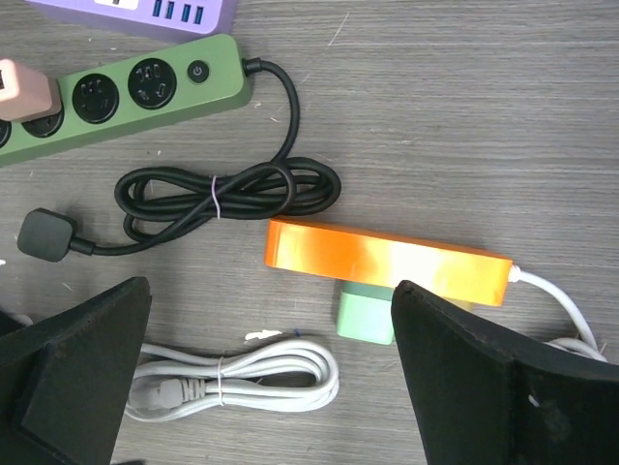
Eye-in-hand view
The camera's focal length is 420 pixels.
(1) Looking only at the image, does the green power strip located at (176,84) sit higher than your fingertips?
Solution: Yes.
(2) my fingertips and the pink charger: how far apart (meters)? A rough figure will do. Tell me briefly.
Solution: About 0.23 m from the pink charger.
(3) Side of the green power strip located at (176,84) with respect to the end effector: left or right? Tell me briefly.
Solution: Going by the photo, left.
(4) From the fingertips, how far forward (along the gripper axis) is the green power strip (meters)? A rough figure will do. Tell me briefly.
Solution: Estimated 0.19 m.
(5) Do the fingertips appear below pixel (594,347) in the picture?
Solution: No.
